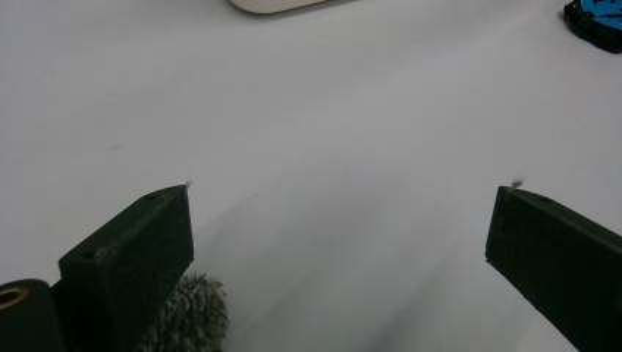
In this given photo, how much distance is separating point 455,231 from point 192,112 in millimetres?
158

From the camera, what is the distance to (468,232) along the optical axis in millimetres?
153

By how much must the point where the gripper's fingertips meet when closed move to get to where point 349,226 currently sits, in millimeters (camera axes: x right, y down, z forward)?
(9, 16, 37)

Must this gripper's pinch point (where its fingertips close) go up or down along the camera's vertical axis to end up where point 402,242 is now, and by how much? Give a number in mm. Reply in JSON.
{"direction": "down", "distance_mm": 23}

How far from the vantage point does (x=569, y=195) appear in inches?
6.69

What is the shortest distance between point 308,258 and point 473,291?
0.072 meters

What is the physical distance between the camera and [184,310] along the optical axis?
0.334ft

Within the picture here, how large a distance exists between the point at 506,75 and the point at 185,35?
0.238 m

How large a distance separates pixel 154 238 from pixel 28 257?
0.104m

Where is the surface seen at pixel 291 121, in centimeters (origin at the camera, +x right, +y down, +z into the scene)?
(-1.2, -3.3, 19.0)

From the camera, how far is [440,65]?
0.234m

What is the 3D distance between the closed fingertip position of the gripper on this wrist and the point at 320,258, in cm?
4.0

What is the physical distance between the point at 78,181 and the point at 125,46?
0.116 metres

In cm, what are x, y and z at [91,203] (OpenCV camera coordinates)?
(-10.4, 1.3, 15.0)

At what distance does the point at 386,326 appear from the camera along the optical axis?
12.6 centimetres

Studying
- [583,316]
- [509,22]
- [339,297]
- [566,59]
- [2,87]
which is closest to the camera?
[583,316]

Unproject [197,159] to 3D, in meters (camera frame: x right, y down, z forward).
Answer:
(-0.061, -0.009, 0.169)

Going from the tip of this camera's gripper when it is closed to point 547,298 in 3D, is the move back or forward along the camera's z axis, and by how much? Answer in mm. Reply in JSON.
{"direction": "back", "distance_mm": 39}

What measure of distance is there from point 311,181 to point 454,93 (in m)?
0.124

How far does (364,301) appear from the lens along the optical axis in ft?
0.430

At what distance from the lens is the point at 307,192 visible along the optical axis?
0.161 metres

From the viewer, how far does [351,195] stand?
0.161m

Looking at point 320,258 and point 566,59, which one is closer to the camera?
point 320,258

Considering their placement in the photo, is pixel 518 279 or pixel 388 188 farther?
pixel 388 188

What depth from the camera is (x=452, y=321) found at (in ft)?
0.421

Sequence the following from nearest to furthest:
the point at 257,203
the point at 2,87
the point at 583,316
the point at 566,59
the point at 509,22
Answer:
the point at 583,316 → the point at 257,203 → the point at 2,87 → the point at 566,59 → the point at 509,22

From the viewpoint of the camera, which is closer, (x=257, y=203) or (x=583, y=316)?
(x=583, y=316)
